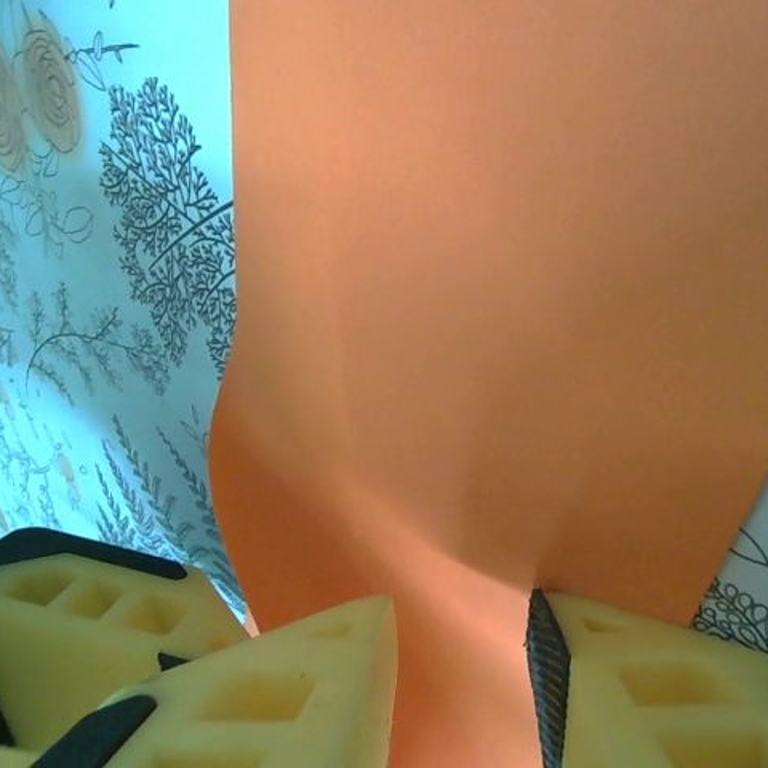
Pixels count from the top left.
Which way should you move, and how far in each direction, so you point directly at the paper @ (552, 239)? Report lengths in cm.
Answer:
right 0.9cm / up 5.6cm
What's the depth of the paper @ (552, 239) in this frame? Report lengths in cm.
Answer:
about 7.2cm
